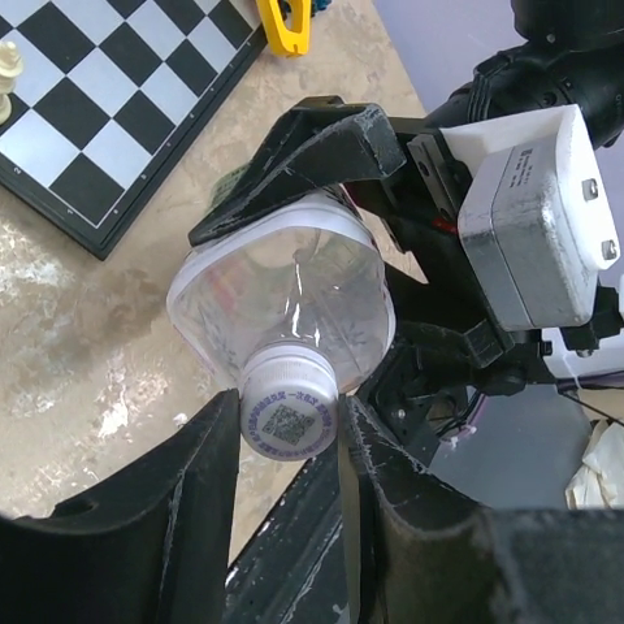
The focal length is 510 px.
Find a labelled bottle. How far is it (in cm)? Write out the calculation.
Location: (282, 304)
Edges: (216, 375), (383, 272)
Apparent size = sqrt((383 - 216)^2 + (375 - 272)^2) = 196 px
Actual size: about 7.3 cm
Depth = focal length * actual size / apparent size = 510 * 7.3 / 196 = 19.0 cm
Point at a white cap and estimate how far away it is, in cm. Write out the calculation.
Location: (287, 380)
Edges: (289, 345), (289, 459)
Apparent size = 459 - 345 = 114 px
Actual size: about 3.4 cm
Depth = focal length * actual size / apparent size = 510 * 3.4 / 114 = 15.2 cm
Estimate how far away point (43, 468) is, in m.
0.296
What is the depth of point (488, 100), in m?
0.203
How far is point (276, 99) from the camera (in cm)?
48.1
